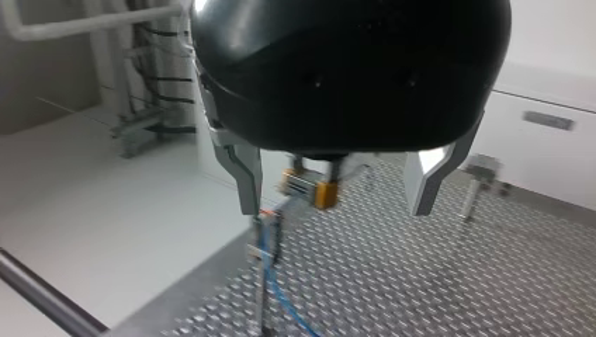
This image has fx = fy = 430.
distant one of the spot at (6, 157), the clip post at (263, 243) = the spot at (6, 157)
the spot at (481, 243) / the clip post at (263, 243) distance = 376mm
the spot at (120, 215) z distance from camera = 1763mm
